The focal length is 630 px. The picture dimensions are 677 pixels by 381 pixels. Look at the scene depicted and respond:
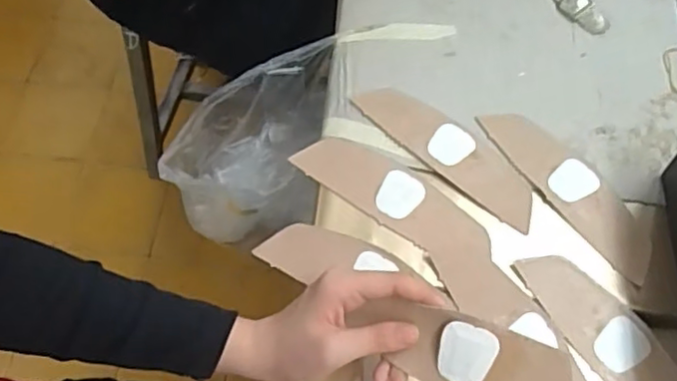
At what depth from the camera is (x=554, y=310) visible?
0.465 m

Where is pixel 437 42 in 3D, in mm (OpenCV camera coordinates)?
(91, -136, 578)

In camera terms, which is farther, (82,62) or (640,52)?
(82,62)

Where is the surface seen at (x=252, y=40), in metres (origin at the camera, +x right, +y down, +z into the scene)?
(-0.112, -0.195, 0.817)

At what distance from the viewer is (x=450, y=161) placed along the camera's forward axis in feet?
1.704

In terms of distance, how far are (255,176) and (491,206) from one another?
271 millimetres

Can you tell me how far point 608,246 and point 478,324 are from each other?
16.5 centimetres

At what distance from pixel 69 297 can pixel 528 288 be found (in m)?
0.325

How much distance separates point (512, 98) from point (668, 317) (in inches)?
8.44

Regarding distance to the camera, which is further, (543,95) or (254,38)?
(254,38)

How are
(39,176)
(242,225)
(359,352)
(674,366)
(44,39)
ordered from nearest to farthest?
(359,352), (674,366), (242,225), (39,176), (44,39)

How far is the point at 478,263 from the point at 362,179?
112 millimetres

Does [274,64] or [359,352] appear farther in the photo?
[274,64]

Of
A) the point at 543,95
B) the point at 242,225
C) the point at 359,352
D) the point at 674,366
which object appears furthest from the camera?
the point at 242,225

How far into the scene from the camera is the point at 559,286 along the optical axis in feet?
1.547

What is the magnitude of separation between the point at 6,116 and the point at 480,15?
1.152 metres

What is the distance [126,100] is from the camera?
1.391m

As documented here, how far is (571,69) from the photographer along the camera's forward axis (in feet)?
1.857

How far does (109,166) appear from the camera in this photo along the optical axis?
1.282 m

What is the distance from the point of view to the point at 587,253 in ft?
1.584

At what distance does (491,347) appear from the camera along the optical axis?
381mm

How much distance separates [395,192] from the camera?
1.655ft

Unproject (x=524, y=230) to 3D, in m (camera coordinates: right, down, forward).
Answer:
(0.146, 0.032, 0.496)
